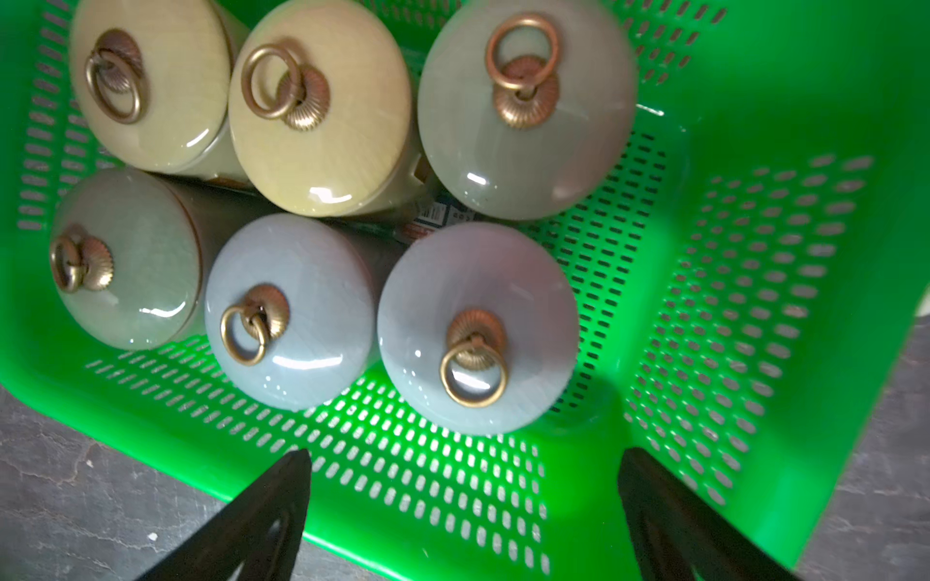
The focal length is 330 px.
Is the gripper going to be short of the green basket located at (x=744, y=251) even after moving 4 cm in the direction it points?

Yep.

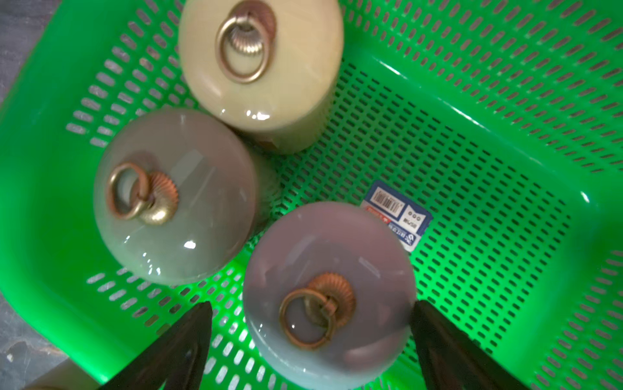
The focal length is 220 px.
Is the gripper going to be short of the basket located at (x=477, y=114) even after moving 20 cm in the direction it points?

Nope.

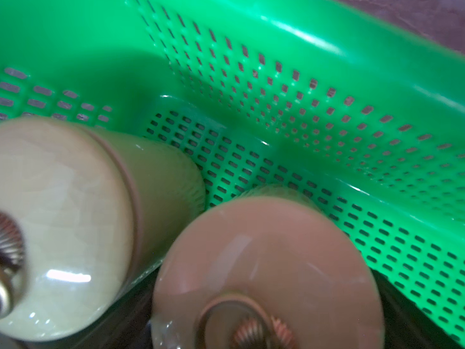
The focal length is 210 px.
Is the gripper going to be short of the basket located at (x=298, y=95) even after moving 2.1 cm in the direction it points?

Yep.

